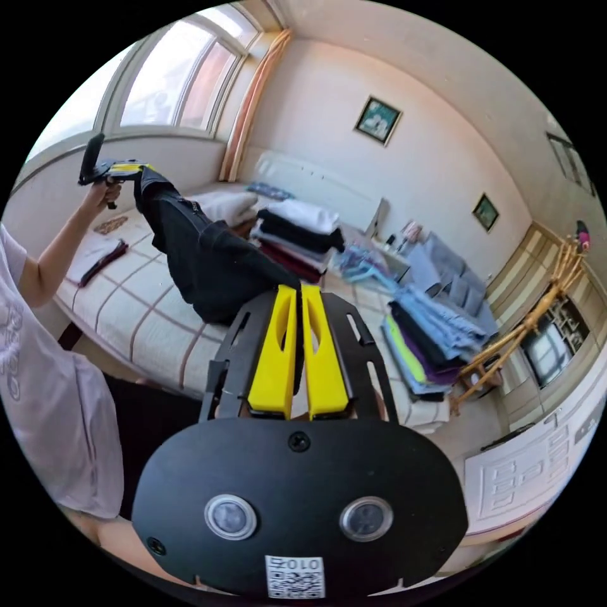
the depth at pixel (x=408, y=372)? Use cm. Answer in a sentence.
Measured from the camera, pixel (x=408, y=372) is 54.9 cm away.
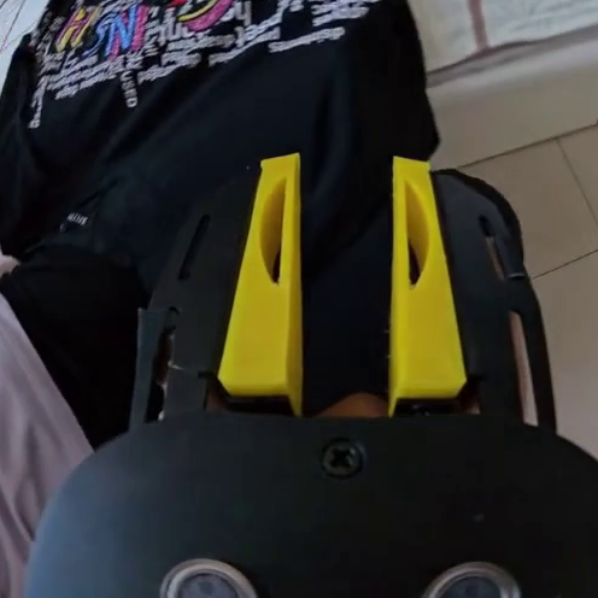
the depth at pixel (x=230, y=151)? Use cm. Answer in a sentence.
Measured from the camera, pixel (x=230, y=151) is 22.5 cm away.
